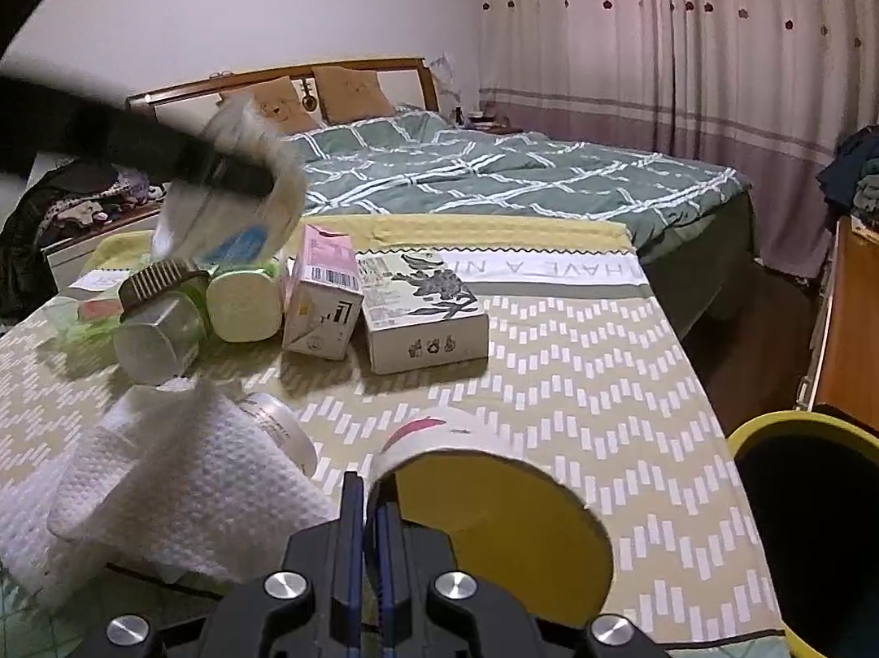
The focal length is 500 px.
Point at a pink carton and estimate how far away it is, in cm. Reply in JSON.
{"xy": [322, 293], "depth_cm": 29.2}
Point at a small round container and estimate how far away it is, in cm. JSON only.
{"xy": [159, 337], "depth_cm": 29.2}
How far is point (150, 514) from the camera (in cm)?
16.9
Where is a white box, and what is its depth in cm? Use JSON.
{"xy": [421, 315], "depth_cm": 29.2}
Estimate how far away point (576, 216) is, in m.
1.045
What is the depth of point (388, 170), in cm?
162.7
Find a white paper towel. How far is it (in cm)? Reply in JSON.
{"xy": [173, 484], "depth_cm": 17.2}
